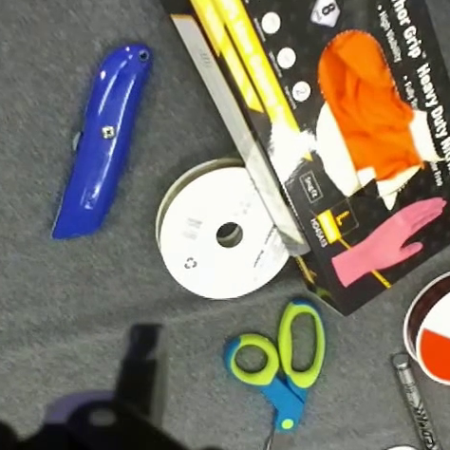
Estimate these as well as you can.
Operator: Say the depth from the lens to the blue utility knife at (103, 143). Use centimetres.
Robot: The depth is 45.6 cm.
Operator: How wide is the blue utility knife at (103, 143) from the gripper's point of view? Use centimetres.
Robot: Roughly 3.3 cm.
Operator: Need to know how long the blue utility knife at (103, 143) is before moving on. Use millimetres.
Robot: It measures roughly 133 mm.
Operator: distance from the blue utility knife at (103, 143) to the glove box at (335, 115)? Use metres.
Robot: They're about 0.152 m apart.
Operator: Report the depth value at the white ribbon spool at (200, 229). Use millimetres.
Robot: Estimated at 489 mm.
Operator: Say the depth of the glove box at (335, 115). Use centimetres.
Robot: It's about 41.9 cm away.
